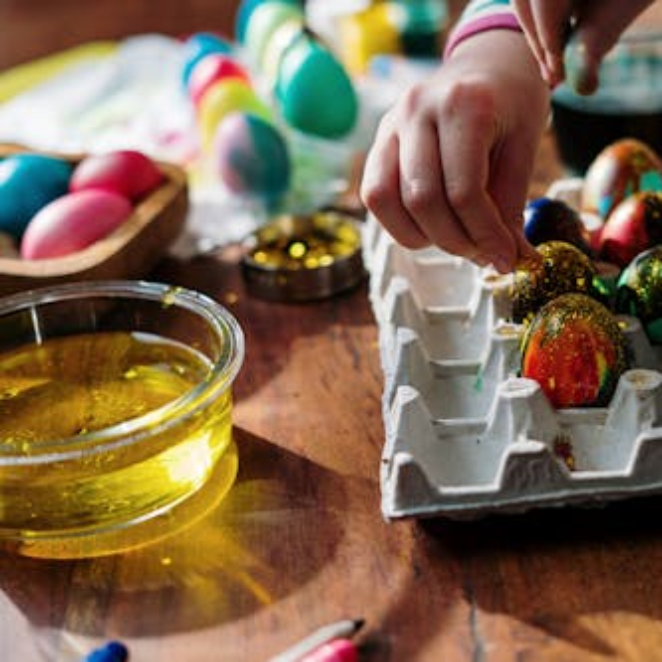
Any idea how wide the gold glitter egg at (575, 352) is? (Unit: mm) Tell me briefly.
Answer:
Something like 44 mm.
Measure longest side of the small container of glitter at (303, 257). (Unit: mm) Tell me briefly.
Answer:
58 mm or so.
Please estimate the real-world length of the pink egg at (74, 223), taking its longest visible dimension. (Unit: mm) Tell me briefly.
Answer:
About 54 mm.
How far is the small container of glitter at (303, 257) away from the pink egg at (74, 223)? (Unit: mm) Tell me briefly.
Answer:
Around 109 mm, point to point.
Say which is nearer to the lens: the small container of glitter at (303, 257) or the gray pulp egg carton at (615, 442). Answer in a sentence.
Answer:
It looks like the gray pulp egg carton is nearer.
